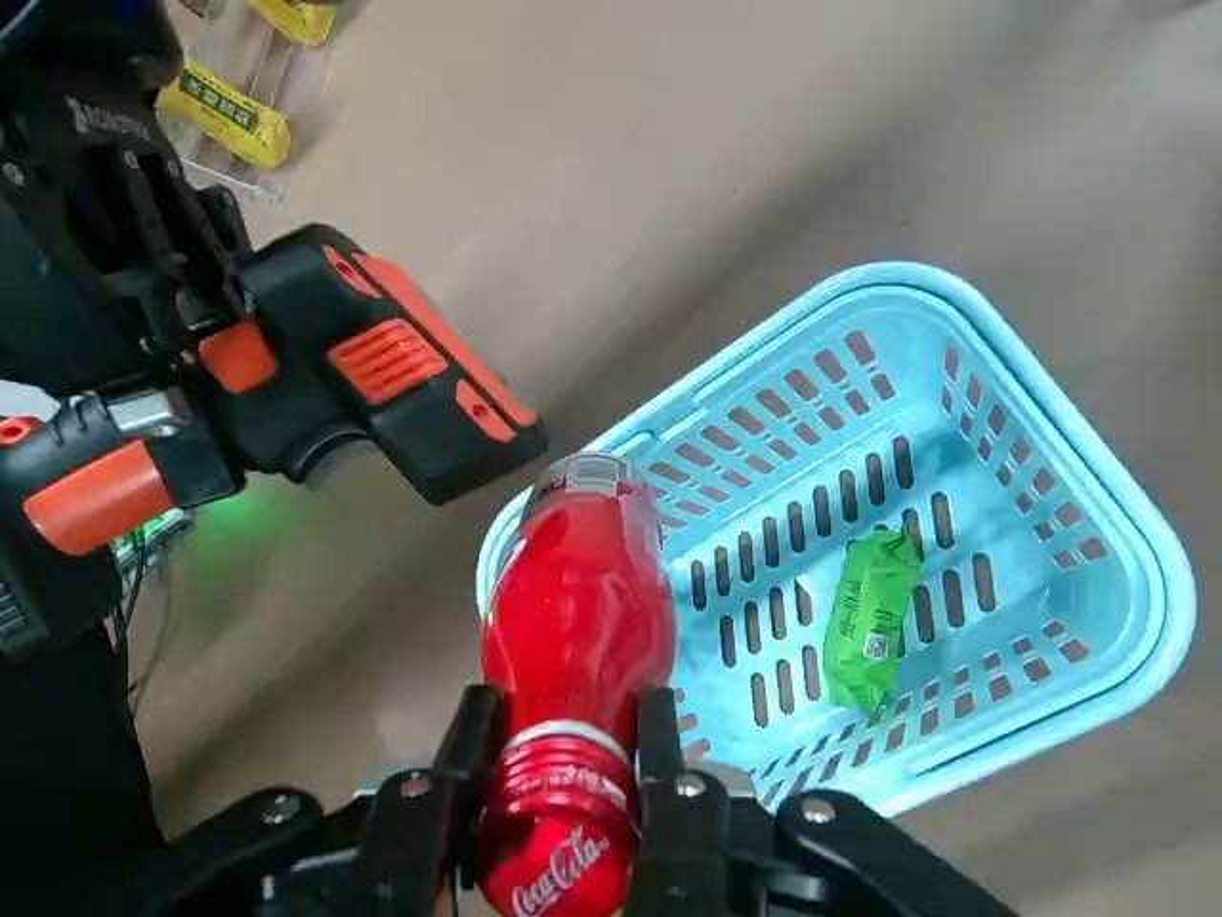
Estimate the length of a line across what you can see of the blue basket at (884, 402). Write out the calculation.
True size ≈ 23.3 cm
Edges: (783, 310), (988, 772)
Size in the image = √((988 - 783)² + (772 - 310)²) = 505 px
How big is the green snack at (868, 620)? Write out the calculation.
True size ≈ 11.8 cm
Edges: (851, 706), (886, 532)
Size in the image = √((886 - 851)² + (706 - 532)²) = 177 px
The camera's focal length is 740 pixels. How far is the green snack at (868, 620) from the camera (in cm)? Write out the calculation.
Distance from the camera = focal length × true size / size in the image = 740 × 11.8 / 177 = 49.3 cm
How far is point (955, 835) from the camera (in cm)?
47.1
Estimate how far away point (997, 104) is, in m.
0.523
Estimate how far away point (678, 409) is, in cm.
41.1
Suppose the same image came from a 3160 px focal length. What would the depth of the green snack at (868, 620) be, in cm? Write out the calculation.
Distance from the camera = focal length × true size / size in the image = 3160 × 11.8 / 177 = 210.7 cm
